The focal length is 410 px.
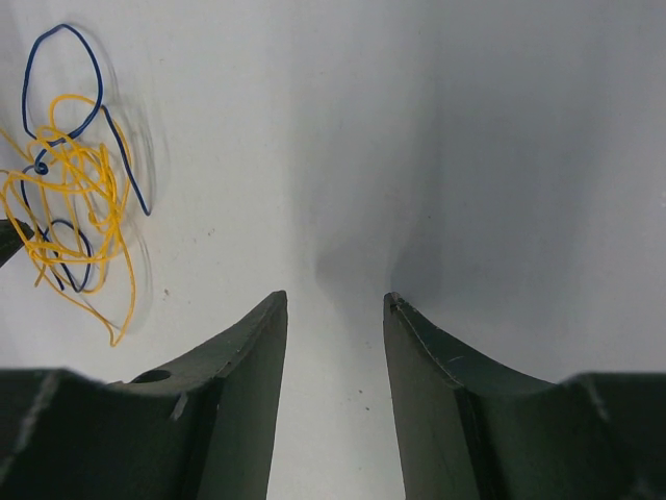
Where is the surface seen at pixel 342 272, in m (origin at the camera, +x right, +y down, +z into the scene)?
(0.002, 0.008, 0.160)

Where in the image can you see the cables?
[71, 190]

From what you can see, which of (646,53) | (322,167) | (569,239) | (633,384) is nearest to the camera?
(633,384)

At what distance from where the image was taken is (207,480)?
0.067m

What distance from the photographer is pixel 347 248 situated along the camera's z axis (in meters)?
0.156

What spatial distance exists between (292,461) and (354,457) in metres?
0.044

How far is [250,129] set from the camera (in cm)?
16.3

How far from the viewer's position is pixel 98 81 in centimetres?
20.3

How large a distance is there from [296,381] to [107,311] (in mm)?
161

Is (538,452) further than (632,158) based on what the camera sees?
No

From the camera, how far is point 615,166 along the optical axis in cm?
10.3

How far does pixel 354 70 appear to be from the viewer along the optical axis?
133 millimetres

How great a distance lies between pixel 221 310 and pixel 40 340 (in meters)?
0.263

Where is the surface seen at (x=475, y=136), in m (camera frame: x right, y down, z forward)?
(0.040, -0.034, 0.119)

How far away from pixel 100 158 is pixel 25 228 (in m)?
0.105

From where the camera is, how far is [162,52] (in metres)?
0.176

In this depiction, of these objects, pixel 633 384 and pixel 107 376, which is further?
pixel 107 376

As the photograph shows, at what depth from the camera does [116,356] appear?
290 mm
